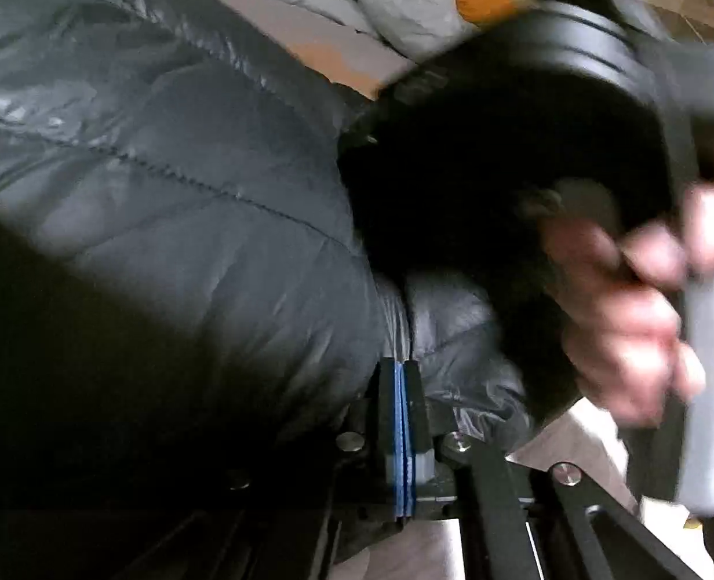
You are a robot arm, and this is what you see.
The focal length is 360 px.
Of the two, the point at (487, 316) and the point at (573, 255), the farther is the point at (487, 316).
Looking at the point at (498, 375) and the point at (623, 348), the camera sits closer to the point at (623, 348).
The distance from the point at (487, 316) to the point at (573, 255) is 51 mm.
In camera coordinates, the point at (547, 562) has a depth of 47 mm.
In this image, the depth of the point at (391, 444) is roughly 78 mm.
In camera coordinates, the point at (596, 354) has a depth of 90 mm.
